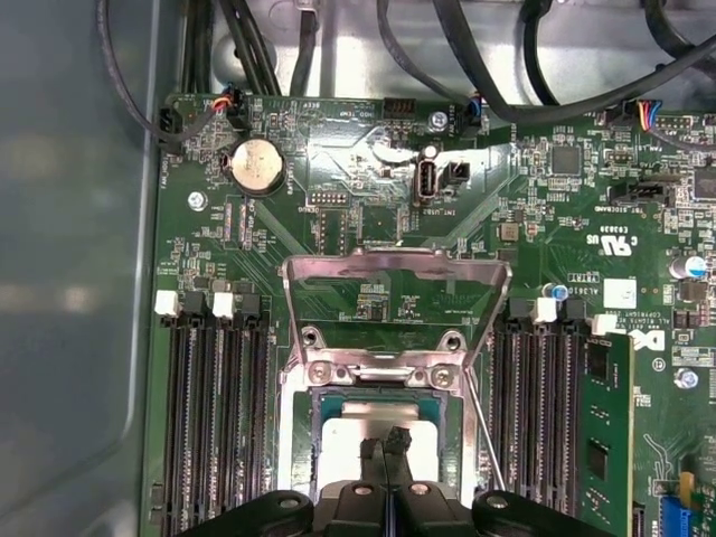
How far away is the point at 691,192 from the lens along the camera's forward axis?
179 millimetres

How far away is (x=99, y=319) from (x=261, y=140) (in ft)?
0.285

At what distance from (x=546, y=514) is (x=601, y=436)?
0.251 ft

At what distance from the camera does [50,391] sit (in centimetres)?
12.3

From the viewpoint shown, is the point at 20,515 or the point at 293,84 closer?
the point at 20,515

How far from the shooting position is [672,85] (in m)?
0.193

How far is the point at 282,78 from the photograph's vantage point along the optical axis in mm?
196

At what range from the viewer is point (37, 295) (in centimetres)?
11.6

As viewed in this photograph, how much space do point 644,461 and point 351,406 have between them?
119 mm

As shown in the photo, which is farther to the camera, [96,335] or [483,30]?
[483,30]

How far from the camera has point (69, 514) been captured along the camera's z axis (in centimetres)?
13.3

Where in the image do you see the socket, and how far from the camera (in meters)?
[380, 373], 0.170 meters

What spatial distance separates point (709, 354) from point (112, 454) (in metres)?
0.231

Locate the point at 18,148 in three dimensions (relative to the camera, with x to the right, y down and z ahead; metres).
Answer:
(-0.083, -0.031, 0.108)

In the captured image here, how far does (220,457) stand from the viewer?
0.171 m

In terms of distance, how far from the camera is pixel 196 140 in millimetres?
179

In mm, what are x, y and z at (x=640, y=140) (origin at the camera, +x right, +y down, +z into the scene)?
(117, -55, 180)
